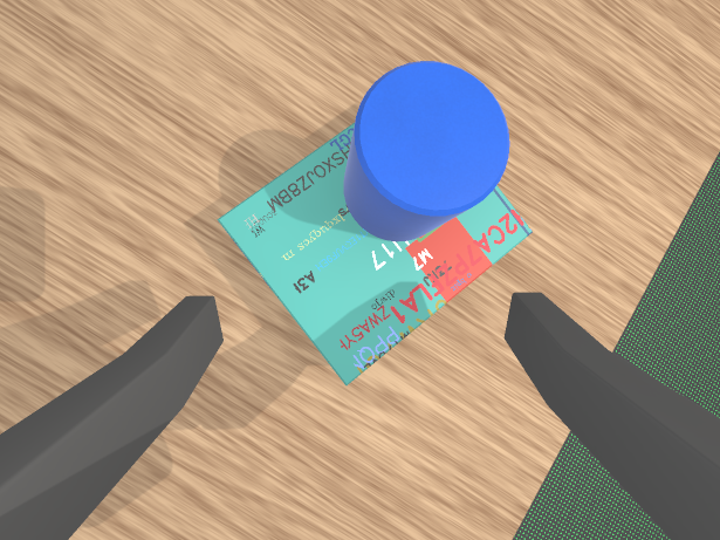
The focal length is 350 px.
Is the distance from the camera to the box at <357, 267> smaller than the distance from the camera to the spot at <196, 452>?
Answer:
Yes.
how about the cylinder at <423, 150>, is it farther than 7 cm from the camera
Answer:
Yes.
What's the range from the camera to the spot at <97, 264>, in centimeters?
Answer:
17.5 cm.
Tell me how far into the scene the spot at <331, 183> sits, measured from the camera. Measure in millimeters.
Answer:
150 mm.
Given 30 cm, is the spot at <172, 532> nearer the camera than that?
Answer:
Yes.
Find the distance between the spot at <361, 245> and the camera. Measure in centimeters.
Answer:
14.9 cm.
